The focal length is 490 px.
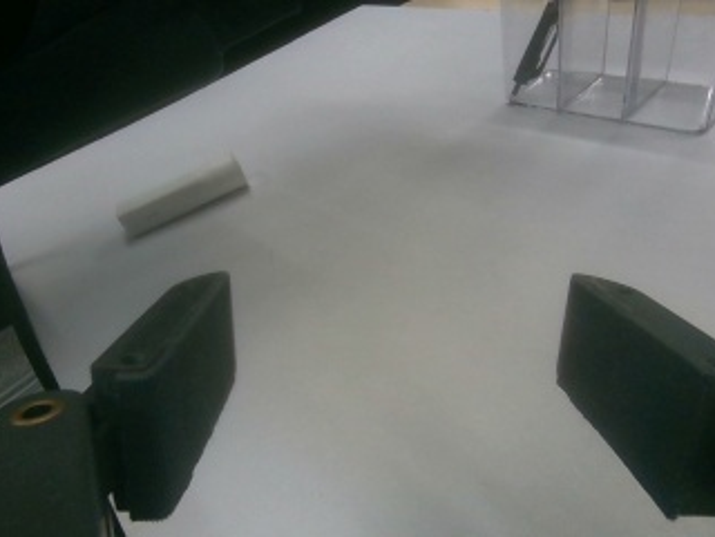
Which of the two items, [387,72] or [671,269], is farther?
[387,72]

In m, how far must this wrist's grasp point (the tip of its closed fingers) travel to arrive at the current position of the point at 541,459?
0.092

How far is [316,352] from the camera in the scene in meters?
0.219

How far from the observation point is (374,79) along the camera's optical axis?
1.444ft

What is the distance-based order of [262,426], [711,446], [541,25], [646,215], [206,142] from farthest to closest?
[206,142], [541,25], [646,215], [262,426], [711,446]

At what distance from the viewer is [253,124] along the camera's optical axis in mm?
425

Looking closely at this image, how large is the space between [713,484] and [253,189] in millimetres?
311

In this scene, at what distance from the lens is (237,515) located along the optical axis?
171mm

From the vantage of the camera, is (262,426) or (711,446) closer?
(711,446)

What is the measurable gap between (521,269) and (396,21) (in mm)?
427

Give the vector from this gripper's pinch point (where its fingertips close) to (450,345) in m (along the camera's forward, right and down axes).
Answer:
(0.092, 0.031, 0.024)

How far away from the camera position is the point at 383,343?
0.703ft

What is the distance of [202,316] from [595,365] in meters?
0.072

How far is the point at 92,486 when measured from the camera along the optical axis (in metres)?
0.051

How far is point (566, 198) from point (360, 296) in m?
0.122

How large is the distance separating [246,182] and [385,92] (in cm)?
15.3

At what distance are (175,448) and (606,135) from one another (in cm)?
30.2

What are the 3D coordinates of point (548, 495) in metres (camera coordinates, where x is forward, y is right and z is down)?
(0.154, 0.061, 0.072)

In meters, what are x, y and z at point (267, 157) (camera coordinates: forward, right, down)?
(0.371, -0.069, -0.085)

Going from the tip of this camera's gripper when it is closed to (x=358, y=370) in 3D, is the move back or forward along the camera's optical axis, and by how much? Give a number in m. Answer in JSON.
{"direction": "forward", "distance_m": 0.094}

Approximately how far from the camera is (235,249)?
29.3 cm

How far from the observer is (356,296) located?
23.9 centimetres

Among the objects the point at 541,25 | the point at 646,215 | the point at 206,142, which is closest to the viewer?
the point at 646,215

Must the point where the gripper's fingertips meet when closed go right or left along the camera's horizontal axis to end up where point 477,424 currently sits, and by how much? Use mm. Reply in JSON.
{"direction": "right", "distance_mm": 36}

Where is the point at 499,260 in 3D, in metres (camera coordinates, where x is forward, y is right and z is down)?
(0.235, 0.068, -0.004)

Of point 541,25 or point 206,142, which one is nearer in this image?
point 541,25

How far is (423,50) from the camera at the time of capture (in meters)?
0.465
